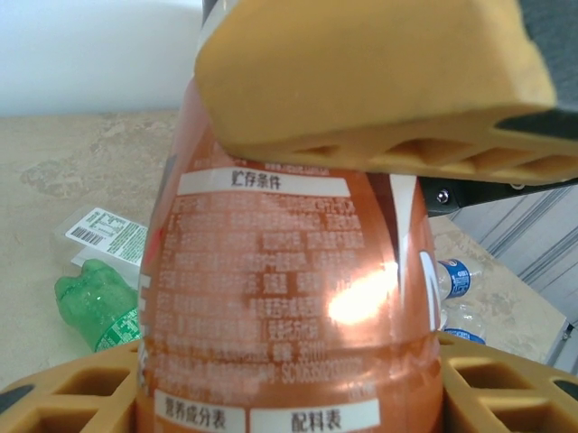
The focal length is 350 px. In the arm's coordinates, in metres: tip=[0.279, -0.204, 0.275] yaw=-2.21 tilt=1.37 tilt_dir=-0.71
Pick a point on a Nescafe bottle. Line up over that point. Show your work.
Nescafe bottle: pixel (289, 298)
Spot straight below the gripper: (288, 342)
Error right in the picture ≈ -0.014 m
Error up in the picture ≈ -0.020 m, ignoring height (the point only appears above the landing spot because of the viewpoint)
Picture right, in the arm's axes = (cos(yaw), sin(yaw)) = (cos(-2.21), sin(-2.21)) = (-0.597, -0.803)
Picture up, in the arm's axes = (-sin(yaw), cos(yaw)) = (0.803, -0.597)
Move = error right * picture right + error up * picture up = -0.014 * (-0.597, -0.803) + (-0.020) * (0.803, -0.597) = (-0.008, 0.023) m
Goal = tip + move = (0.279, -0.204) + (-0.008, 0.023) = (0.271, -0.181) m
Length of the move = sqrt((-0.008)^2 + 0.023^2) = 0.024 m
Already lined up (within 0.02 m)? 0.024 >= 0.02, so no
